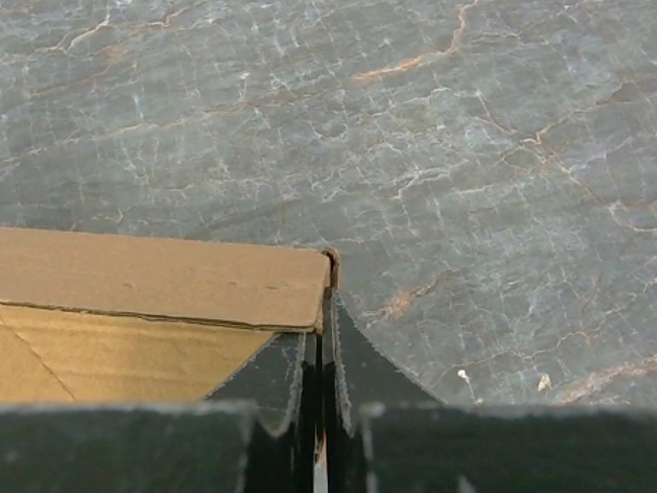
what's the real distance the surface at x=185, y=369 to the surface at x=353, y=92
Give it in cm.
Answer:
29.6 cm
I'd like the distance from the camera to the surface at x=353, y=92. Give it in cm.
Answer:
39.7 cm
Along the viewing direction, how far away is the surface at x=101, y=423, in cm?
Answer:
3.4 cm
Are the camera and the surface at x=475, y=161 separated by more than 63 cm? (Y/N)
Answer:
N
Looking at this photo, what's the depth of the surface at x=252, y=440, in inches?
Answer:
1.5 in
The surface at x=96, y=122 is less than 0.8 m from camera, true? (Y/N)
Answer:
Y
